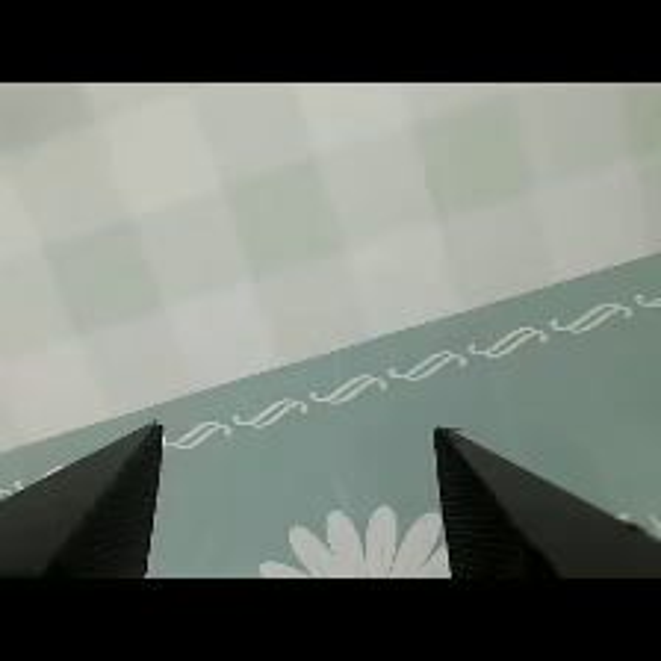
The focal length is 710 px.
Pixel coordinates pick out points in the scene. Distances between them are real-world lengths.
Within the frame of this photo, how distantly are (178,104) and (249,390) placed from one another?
12.0 cm

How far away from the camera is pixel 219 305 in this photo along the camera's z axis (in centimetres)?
29.6

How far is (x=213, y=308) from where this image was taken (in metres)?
0.296

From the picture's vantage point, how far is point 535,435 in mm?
305

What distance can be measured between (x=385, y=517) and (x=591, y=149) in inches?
6.95

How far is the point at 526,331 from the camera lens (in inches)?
11.59

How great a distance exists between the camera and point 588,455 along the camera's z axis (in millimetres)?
307

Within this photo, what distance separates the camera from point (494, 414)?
30.4 cm

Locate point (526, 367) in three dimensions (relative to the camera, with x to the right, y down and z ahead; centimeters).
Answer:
(9.2, 1.1, 29.8)

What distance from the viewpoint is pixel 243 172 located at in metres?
0.282

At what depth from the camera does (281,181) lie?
0.927 ft

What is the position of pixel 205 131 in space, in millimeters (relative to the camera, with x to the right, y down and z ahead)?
(-40, -83, 279)

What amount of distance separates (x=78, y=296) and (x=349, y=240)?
11.6cm

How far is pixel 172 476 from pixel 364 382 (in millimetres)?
95

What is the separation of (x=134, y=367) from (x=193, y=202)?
7.5 centimetres

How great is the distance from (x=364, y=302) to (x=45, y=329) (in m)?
0.135

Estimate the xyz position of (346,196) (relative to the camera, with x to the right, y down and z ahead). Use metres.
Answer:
(0.015, -0.058, 0.283)

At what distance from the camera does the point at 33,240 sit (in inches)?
11.48
